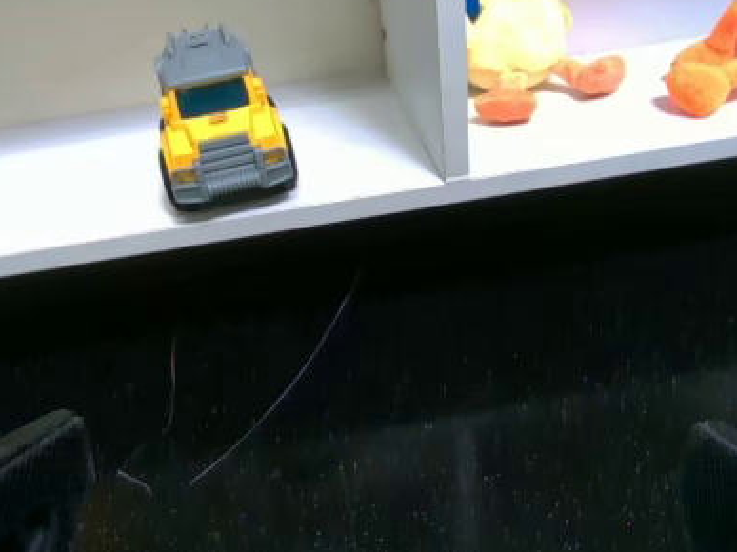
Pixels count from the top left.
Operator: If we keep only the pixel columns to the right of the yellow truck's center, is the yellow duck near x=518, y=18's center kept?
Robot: yes
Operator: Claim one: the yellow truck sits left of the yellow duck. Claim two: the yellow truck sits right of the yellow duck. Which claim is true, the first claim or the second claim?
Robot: the first claim
